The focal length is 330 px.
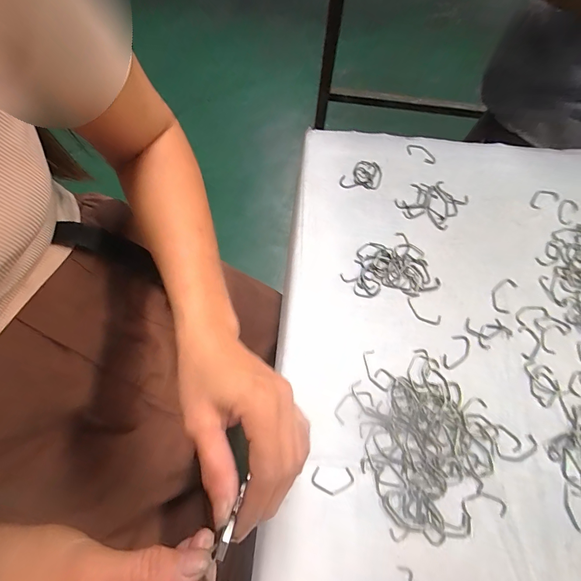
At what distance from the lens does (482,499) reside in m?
0.284

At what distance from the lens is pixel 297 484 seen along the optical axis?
286mm

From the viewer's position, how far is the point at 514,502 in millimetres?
282

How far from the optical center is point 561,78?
18.68 inches

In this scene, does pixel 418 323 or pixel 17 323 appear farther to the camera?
pixel 418 323

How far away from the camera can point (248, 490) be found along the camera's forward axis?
19.0cm

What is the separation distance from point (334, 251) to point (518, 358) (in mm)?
209

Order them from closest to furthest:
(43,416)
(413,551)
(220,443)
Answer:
(220,443)
(413,551)
(43,416)

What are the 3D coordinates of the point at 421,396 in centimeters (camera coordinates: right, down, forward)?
(12.3, 9.9, 31.4)

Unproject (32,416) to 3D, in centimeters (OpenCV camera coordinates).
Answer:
(-22.9, 11.2, 29.7)

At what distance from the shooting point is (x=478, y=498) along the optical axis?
0.933ft

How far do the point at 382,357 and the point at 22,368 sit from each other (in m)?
0.321

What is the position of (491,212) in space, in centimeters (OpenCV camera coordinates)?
(22.9, -8.8, 38.2)

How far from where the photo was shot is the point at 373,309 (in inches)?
13.62

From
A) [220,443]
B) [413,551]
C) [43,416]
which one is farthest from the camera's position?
[43,416]

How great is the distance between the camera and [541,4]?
49.5cm

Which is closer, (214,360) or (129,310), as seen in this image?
(214,360)

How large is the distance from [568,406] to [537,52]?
0.662 metres

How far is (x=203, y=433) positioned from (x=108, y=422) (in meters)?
0.213

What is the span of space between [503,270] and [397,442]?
8.47 inches

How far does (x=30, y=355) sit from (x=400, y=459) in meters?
0.333

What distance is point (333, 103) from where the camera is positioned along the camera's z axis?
1.082 m

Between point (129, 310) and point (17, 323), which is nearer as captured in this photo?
point (17, 323)
